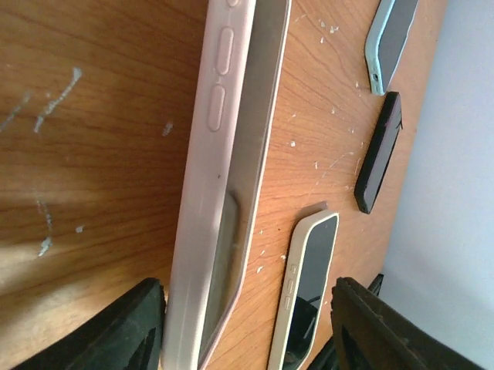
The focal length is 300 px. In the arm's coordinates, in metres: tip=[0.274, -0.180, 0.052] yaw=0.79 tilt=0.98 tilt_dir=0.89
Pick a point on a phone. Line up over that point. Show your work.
Phone: at (314, 234)
Where the gripper would land: (155, 253)
Offset right in the picture ≈ 0.133 m
Offset up in the picture ≈ -0.048 m, after correcting for the viewing angle (in raw pixels, the point is above the landing spot)
Picture right, in the arm's axes = (cos(yaw), sin(yaw)) = (cos(0.79), sin(0.79)) = (0.704, 0.710)
Picture up, in the arm's axes = (-sin(yaw), cos(yaw)) = (-0.710, 0.704)
Move = offset right · picture right + offset up · picture up = 0.133 · (0.704, 0.710) + (-0.048) · (-0.710, 0.704) = (0.128, 0.061) m
New position = tip + move = (0.274, -0.180) + (0.128, 0.061) = (0.402, -0.119) m
Distance to move = √(0.128² + 0.061²) = 0.142 m
Lined up before moving (within 0.02 m)? 0.142 ≥ 0.02, so no
